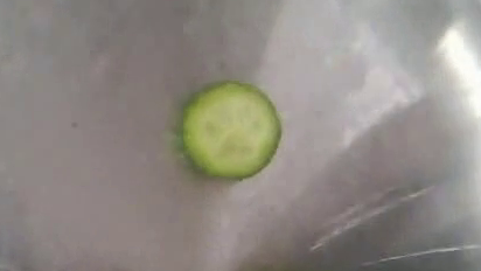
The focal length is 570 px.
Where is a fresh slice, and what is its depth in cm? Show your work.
Pixel: (231, 130)
Edges: (183, 122), (279, 138)
Span in pixels = sqrt((279 - 183)^2 + (138 - 122)^2) = 97 px
Actual span ≈ 2.7 cm
Depth = focal length * actual span / span in pixels = 570 * 2.7 / 97 = 15.9 cm
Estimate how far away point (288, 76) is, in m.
0.16
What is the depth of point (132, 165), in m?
0.15
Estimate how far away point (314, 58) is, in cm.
16.5
